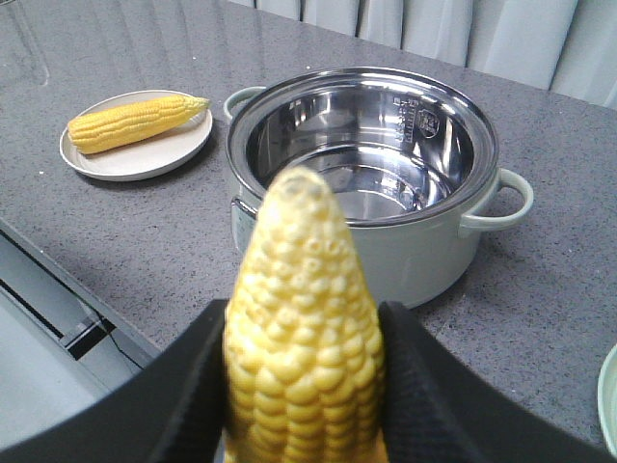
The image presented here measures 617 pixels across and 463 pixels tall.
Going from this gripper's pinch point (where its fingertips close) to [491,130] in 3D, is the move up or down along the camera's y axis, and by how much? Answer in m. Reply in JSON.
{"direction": "up", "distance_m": 0.104}

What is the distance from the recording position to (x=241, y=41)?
862 mm

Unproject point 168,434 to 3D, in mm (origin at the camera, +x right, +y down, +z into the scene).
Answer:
(-18, 29, 63)

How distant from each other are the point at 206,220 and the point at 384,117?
0.744 feet

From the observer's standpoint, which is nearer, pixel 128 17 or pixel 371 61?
pixel 371 61

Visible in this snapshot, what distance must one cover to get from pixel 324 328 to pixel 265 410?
0.062ft

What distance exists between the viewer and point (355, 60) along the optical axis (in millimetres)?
802

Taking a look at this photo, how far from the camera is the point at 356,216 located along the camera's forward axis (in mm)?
505

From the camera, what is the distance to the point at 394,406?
9.9 centimetres

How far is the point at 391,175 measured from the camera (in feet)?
1.708

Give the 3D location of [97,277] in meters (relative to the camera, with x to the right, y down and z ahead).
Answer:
(-0.213, 0.064, 0.485)

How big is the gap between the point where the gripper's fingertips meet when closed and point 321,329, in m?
0.031

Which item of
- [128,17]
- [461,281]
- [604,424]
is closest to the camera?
[604,424]

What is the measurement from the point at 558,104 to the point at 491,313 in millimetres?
396

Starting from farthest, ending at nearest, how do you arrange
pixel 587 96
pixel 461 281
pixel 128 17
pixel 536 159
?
pixel 128 17, pixel 587 96, pixel 536 159, pixel 461 281

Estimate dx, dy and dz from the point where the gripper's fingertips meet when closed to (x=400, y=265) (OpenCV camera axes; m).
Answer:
(0.071, 0.010, 0.249)

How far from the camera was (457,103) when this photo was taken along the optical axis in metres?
0.457

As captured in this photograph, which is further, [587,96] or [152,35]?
[152,35]

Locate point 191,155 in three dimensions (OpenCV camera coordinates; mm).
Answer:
(-146, -74, 593)

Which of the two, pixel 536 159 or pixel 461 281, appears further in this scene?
pixel 536 159

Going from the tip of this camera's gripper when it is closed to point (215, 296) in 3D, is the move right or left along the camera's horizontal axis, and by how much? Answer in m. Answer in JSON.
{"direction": "left", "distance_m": 0.090}

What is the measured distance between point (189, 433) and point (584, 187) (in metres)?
0.591

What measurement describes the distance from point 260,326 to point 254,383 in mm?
11

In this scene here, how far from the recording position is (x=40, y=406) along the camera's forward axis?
3.574 ft

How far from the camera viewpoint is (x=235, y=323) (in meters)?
0.096

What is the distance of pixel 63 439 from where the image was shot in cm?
6.1

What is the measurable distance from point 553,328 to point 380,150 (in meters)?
0.243
